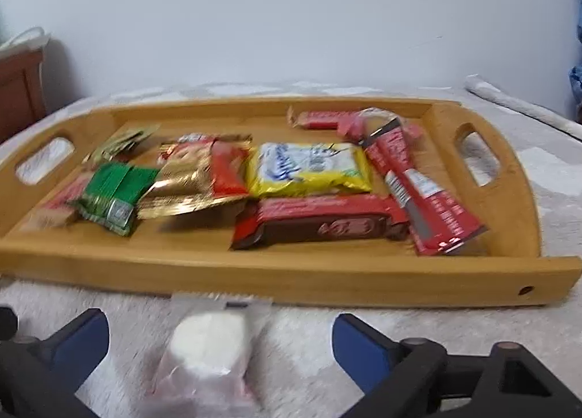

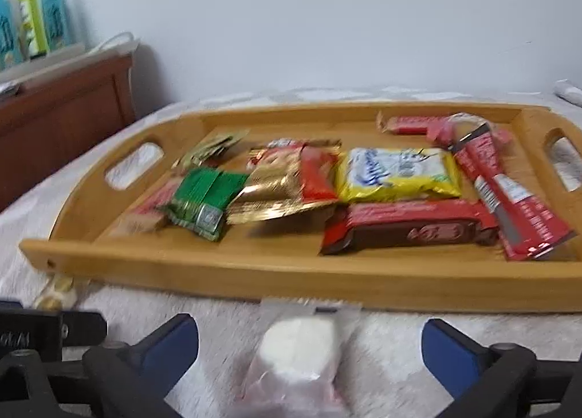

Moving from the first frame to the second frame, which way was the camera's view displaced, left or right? Left
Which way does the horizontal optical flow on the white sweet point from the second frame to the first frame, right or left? Left
